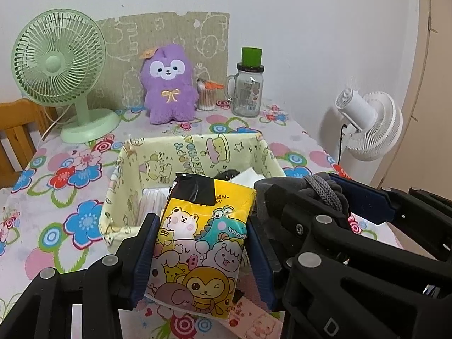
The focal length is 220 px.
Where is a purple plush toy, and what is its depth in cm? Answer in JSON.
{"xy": [167, 86], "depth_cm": 50.3}
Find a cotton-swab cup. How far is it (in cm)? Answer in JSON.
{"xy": [207, 95], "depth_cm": 57.6}
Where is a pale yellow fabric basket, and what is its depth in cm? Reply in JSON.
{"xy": [198, 146], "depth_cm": 30.0}
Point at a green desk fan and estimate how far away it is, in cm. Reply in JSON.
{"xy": [59, 70], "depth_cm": 32.8}
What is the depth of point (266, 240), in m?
0.089
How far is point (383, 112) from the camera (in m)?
0.553
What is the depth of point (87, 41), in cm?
33.0
